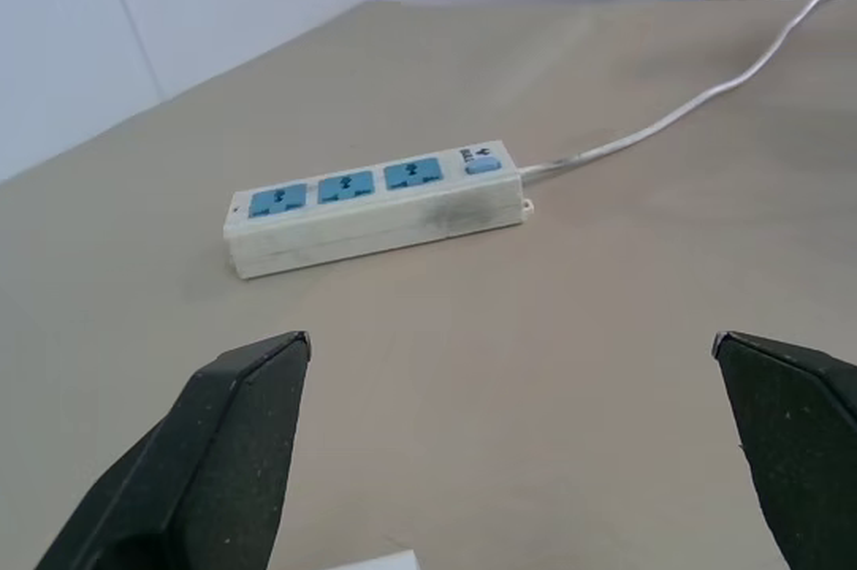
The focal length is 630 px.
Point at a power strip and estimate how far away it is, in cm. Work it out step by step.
Location: (449, 193)
Edge pixels: (225, 238), (520, 179)
Size in pixels = sqrt((520 - 225)^2 + (238 - 179)^2) = 301 px
Real size: about 16.5 cm
Depth = focal length * real size / size in pixels = 630 * 16.5 / 301 = 34.5 cm
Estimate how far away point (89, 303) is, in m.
0.357
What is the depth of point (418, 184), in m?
0.352
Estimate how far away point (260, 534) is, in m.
0.080
